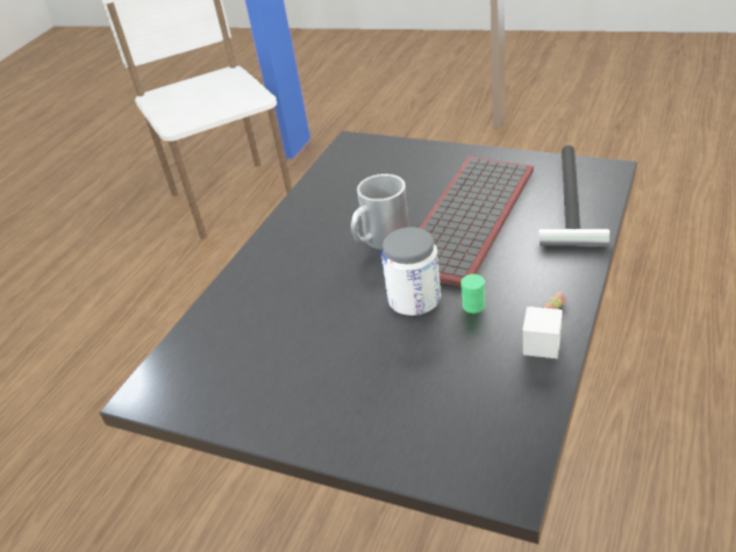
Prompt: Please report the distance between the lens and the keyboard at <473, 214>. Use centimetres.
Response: 129

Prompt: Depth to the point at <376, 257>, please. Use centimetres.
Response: 126

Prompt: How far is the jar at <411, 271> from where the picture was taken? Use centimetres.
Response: 107

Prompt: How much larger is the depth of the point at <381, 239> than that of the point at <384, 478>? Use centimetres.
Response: 34

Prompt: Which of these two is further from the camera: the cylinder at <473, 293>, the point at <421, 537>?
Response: point at <421, 537>

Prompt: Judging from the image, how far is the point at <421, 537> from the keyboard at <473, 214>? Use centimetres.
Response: 94

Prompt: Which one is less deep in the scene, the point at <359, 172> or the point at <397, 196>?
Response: point at <397, 196>

